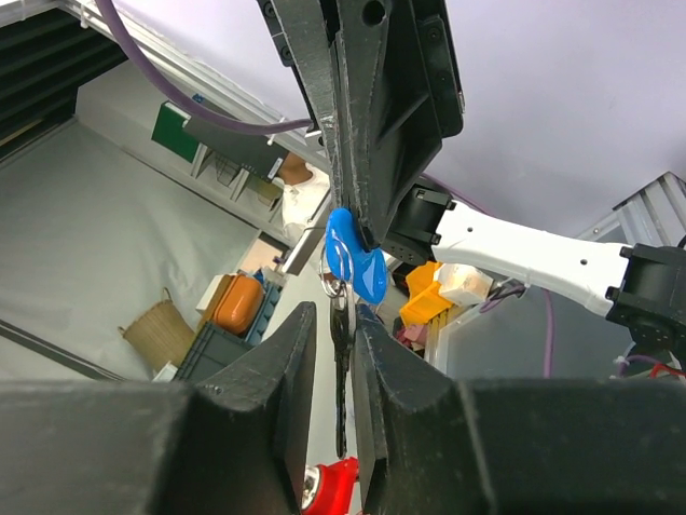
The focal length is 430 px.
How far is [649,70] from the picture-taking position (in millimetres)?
545

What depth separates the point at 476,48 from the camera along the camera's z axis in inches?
22.38

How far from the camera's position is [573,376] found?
599mm

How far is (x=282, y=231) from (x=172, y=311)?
1098 millimetres

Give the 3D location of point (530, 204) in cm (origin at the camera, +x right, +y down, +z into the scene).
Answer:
(32.0, -9.1, 72.4)

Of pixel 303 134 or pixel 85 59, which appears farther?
pixel 85 59

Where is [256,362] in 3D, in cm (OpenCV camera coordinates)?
(-1.8, 2.2, 8.8)

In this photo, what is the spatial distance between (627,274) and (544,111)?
29.9 centimetres

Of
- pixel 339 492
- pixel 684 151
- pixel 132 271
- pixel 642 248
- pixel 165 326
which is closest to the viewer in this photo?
pixel 642 248

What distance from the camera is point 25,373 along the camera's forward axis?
2262mm

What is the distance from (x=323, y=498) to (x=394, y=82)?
94.0 cm

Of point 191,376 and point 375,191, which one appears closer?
point 375,191

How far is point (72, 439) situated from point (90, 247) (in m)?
3.144

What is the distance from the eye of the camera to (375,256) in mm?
149

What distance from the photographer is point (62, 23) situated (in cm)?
278.4

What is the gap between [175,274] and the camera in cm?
288.0

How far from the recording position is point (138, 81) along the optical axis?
3.253m

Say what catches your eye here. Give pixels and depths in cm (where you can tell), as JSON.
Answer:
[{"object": "tag", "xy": [358, 267], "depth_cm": 13.7}, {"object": "small metal ring", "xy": [334, 275]}, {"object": "dark grey key", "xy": [340, 373]}]
